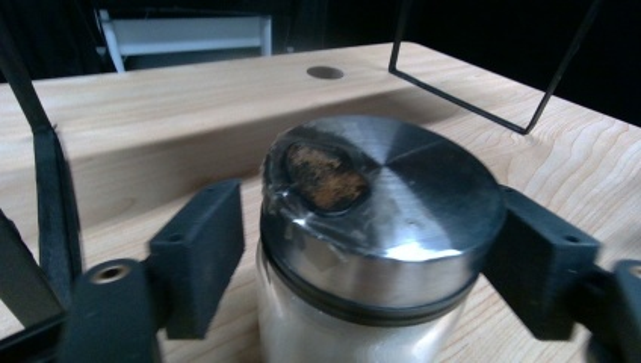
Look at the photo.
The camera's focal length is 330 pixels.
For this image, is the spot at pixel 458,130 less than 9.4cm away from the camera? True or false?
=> False.
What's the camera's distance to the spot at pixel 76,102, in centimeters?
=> About 20.0cm from the camera.
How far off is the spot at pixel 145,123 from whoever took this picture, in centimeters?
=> Its depth is about 19.1cm.
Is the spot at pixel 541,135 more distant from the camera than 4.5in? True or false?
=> True.
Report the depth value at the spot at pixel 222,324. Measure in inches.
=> Roughly 4.1in.
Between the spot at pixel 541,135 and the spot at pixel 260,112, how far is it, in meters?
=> approx 0.204m
